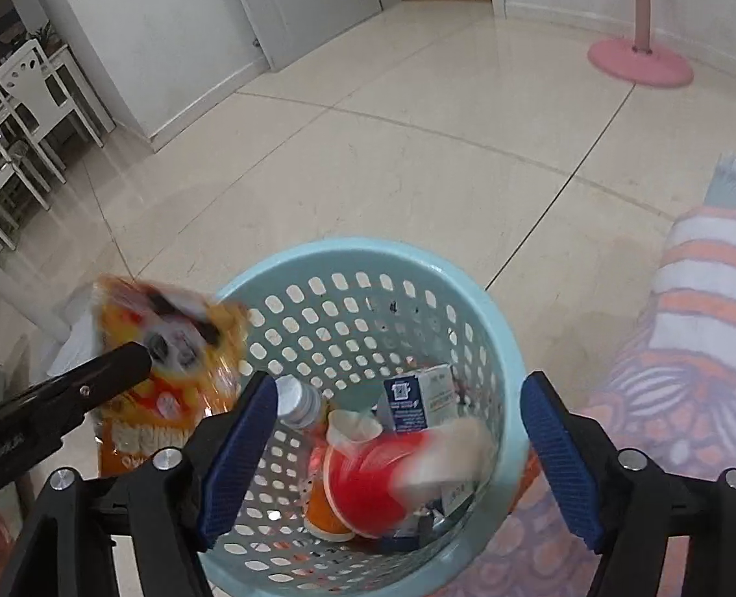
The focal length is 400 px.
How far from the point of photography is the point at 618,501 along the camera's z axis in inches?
2.35

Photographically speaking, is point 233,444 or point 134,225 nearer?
point 233,444

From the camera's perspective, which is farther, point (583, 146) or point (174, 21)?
point (174, 21)

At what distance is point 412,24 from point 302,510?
1.882m

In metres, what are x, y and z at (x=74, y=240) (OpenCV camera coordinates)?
(-1.254, -0.224, 1.354)

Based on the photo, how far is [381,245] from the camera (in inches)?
11.63

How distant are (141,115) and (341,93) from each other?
91.6 cm

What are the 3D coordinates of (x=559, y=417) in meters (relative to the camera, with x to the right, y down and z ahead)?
(0.046, 0.030, 0.086)

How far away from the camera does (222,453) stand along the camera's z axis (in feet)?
0.263

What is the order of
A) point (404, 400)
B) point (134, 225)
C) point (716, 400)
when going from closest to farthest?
1. point (716, 400)
2. point (404, 400)
3. point (134, 225)

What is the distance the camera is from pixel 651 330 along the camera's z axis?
148 mm

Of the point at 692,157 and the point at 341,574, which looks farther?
the point at 692,157

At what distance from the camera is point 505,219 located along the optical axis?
711 mm

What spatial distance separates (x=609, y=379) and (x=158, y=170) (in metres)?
1.650

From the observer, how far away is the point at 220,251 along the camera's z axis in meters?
0.926

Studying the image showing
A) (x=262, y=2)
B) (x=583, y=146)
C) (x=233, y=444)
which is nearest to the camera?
(x=233, y=444)

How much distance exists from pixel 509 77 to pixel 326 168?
0.619 m

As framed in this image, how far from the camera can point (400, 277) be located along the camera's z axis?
302 mm

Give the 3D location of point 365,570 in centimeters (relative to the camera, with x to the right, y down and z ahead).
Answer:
(-0.7, 21.3, 26.2)

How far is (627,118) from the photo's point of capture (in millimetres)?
774

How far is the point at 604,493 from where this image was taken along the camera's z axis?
0.062m

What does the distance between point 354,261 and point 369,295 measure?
40 mm

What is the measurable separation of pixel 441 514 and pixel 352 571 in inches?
3.87
